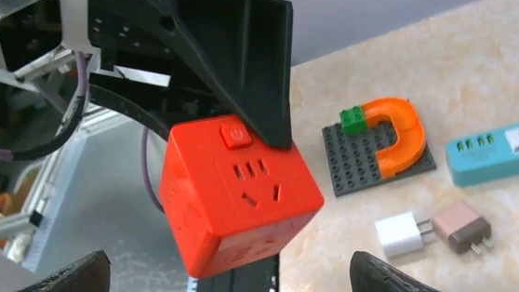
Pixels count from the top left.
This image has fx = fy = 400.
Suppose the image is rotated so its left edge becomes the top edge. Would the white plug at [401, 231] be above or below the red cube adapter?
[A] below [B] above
A
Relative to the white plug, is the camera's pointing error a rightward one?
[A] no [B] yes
A
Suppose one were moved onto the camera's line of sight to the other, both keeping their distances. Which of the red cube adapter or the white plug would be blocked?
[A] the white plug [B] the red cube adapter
A
